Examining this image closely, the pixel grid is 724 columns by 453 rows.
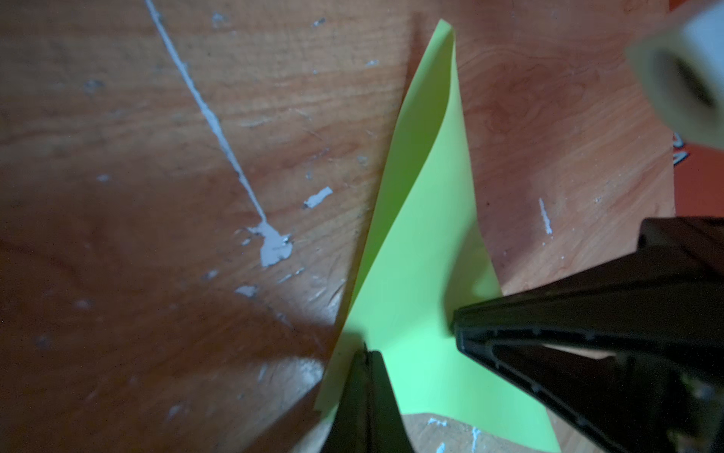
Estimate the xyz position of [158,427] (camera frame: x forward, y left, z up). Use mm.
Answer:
(66, 51, -47)

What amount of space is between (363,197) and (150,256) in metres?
0.06

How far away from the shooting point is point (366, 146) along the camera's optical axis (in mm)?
94

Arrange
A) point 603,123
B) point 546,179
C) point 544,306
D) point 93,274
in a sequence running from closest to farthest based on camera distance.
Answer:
1. point 93,274
2. point 544,306
3. point 546,179
4. point 603,123

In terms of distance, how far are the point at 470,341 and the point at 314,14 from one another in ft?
0.44

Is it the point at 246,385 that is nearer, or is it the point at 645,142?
the point at 246,385

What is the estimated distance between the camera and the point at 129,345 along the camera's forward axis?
2.43 inches

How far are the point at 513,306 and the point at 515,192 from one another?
0.08 m

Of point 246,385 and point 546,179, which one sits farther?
point 546,179

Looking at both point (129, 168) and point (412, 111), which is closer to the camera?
point (129, 168)

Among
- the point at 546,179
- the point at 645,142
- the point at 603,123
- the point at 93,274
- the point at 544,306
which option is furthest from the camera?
the point at 645,142

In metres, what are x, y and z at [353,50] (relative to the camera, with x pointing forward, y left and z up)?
(0.090, 0.003, 0.059)

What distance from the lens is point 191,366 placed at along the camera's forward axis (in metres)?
0.07

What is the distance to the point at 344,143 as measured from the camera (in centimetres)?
9.0

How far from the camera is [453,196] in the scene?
0.386 feet

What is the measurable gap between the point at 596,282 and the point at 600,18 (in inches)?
9.69

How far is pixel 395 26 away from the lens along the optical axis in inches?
3.88

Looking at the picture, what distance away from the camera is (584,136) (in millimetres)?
199

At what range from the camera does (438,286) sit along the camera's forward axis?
0.12 metres

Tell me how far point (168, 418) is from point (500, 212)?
15.7cm

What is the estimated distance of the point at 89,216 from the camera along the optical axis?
0.06 metres

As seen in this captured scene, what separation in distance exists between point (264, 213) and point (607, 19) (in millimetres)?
324

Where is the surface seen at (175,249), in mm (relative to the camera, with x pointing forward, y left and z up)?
(65, 48, -6)
